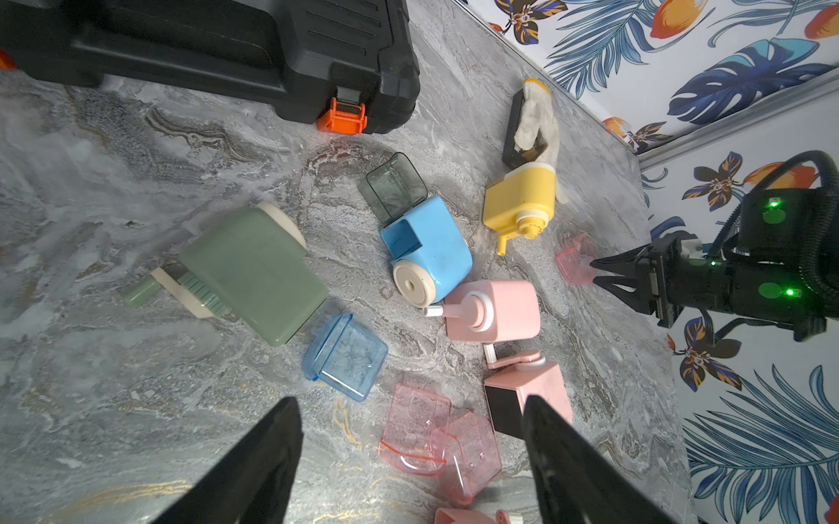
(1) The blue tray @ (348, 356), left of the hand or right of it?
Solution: Left
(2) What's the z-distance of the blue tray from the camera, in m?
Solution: 0.235 m
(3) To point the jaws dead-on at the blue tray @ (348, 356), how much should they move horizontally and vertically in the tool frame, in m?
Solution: Left: 0.052 m, down: 0.090 m
